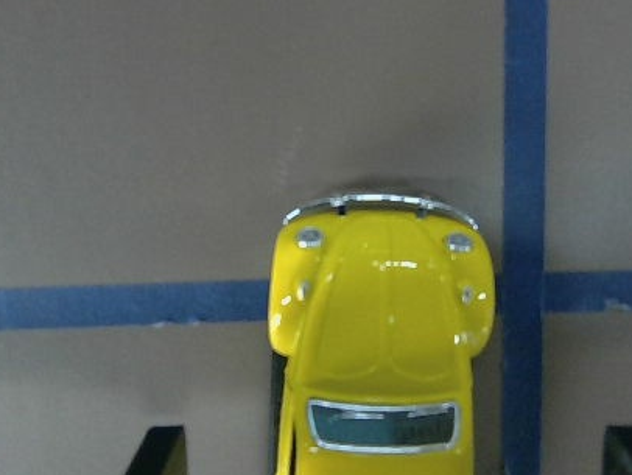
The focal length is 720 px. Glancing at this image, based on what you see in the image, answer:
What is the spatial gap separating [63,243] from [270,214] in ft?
0.159

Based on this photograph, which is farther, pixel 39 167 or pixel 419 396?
pixel 39 167

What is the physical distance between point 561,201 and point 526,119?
21 millimetres

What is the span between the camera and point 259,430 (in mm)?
180

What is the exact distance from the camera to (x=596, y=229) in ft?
0.561

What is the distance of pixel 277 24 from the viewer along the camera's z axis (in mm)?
161

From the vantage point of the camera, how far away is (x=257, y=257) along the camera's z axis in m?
0.172

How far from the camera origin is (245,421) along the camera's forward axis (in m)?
0.179

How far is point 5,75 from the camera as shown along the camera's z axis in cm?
16.2

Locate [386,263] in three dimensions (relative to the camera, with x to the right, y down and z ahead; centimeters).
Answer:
(1.4, 0.5, 14.7)

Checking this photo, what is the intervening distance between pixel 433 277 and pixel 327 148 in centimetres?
4.1

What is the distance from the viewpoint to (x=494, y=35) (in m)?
0.162

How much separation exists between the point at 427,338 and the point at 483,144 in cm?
5.0

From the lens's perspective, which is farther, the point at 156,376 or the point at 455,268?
the point at 156,376

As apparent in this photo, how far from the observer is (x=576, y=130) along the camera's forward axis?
0.166m

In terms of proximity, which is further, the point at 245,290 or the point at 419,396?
the point at 245,290

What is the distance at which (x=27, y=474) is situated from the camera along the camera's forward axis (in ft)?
0.591

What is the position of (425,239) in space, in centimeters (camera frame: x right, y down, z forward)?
(2.3, 0.0, 15.1)

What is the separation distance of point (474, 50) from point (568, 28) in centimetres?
2.2

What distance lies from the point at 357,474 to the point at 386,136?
0.074m

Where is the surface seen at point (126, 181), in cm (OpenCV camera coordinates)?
(-4.4, -1.3, 16.7)
